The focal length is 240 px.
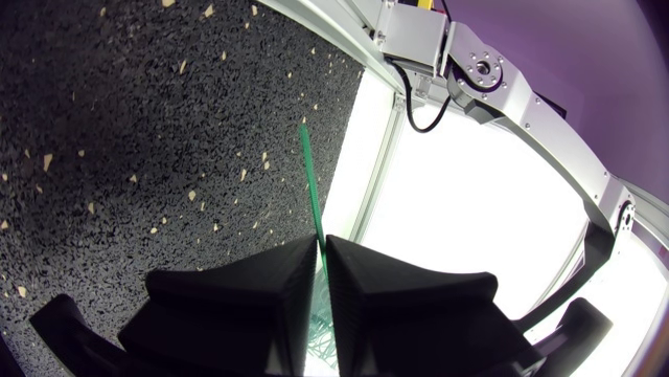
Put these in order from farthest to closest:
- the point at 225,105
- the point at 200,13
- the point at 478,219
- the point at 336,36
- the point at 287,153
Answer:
1. the point at 478,219
2. the point at 287,153
3. the point at 336,36
4. the point at 225,105
5. the point at 200,13

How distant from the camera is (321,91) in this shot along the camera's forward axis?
18.9 centimetres

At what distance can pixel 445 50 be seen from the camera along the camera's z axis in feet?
0.565

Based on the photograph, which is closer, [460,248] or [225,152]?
[225,152]

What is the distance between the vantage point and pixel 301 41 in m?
0.137

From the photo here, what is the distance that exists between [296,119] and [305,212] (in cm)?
12.0

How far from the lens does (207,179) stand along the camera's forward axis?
11.4 cm

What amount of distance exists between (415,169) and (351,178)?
10.56 inches

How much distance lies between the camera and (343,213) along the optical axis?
1.635 ft

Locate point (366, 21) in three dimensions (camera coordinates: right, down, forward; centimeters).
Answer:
(3.3, -12.3, 15.8)

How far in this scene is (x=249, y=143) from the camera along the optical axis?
0.445 feet

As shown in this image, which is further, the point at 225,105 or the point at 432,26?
the point at 432,26

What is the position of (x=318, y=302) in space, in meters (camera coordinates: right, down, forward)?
(-0.012, 0.244, 0.418)

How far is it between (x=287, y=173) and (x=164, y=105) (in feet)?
0.406

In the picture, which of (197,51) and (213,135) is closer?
(197,51)

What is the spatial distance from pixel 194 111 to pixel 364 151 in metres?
0.395

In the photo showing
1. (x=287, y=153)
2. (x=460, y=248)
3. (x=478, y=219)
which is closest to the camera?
(x=287, y=153)

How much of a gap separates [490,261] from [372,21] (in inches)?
29.13

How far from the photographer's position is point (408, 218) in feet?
2.172

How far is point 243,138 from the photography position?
5.07 inches

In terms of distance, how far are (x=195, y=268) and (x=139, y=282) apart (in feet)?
0.142

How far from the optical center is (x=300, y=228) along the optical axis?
0.265 meters

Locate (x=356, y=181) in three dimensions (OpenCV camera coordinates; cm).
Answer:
(6.9, 1.1, 50.7)
